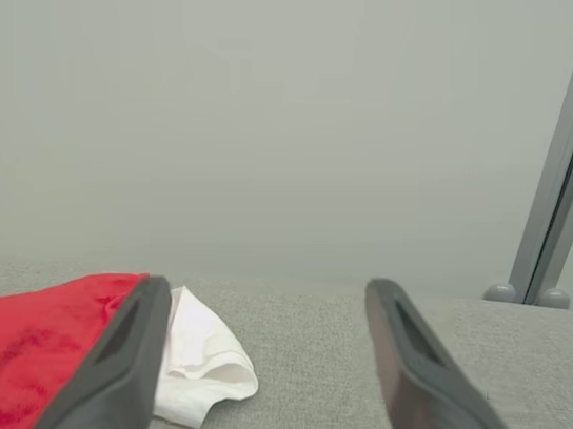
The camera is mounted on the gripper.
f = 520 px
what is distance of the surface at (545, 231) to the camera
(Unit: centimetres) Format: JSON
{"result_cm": 67.0}
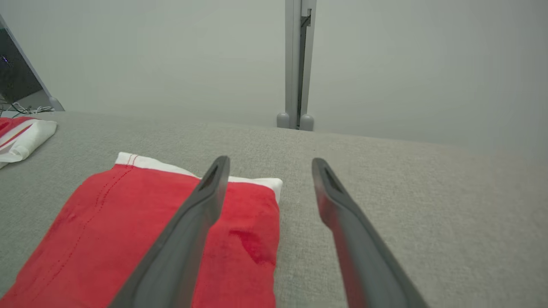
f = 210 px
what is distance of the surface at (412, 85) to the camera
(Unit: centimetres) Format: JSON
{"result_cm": 48.3}
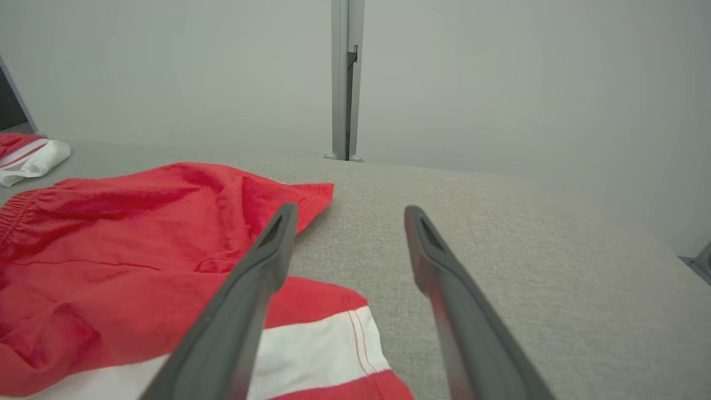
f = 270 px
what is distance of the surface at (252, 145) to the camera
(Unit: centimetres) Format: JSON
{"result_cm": 73.8}
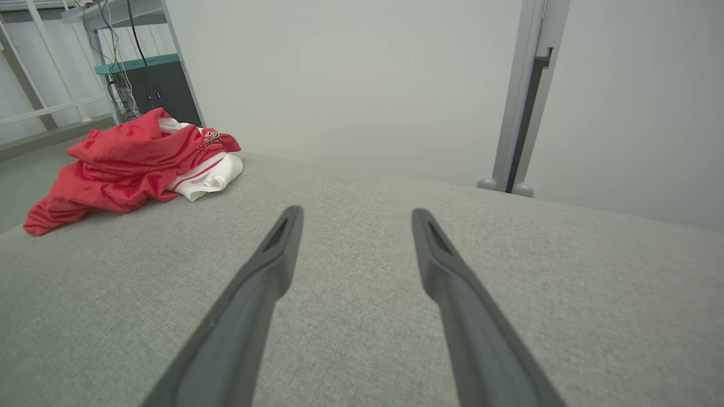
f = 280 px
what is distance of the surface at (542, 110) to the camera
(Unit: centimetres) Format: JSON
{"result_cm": 50.1}
